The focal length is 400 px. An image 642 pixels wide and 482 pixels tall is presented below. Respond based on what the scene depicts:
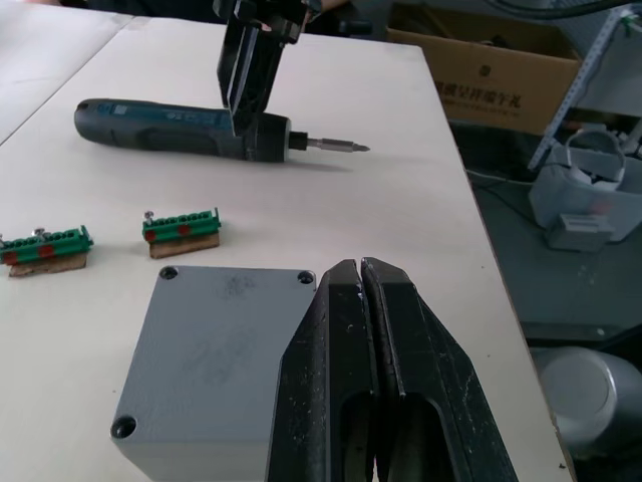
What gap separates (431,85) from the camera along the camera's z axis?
0.45 metres

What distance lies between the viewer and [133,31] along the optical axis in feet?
1.61

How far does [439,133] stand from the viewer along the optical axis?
14.84 inches

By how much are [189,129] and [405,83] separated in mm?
259

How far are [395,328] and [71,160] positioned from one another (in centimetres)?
33.7

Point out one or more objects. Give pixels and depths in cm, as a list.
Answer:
- lid (225, 345): 14.7 cm

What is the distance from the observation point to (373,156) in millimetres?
343

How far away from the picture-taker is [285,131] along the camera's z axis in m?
0.30

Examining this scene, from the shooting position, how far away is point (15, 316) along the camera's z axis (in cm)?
21.9

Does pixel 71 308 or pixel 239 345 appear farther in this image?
pixel 71 308

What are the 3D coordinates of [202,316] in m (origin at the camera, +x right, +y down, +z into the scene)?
(-0.047, 0.030, 0.154)

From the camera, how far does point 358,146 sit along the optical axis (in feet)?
1.09

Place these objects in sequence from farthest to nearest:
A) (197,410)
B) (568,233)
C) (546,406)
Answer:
(568,233), (546,406), (197,410)

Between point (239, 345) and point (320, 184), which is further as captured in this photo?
point (320, 184)

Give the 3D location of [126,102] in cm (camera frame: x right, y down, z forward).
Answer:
(-15.3, -10.7, 30.7)

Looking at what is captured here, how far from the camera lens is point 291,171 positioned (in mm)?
326

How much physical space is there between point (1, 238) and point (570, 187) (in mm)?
1262

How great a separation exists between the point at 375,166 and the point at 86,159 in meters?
0.24
